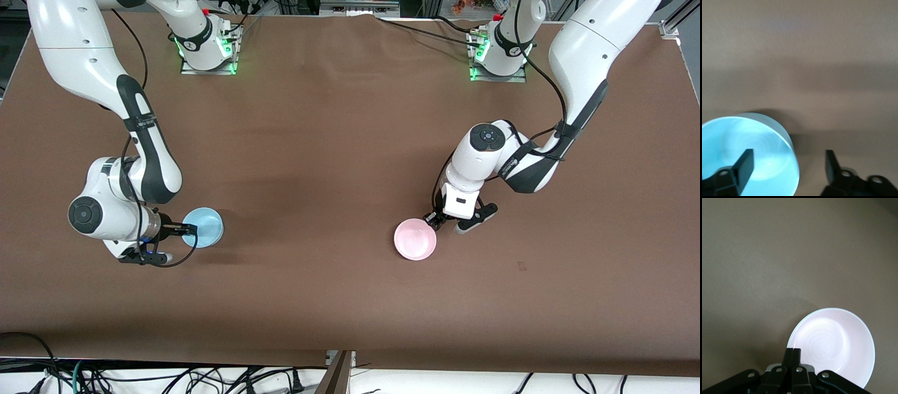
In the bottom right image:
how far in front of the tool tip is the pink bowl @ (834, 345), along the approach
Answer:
0.069 m
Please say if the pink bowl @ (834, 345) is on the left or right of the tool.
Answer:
right
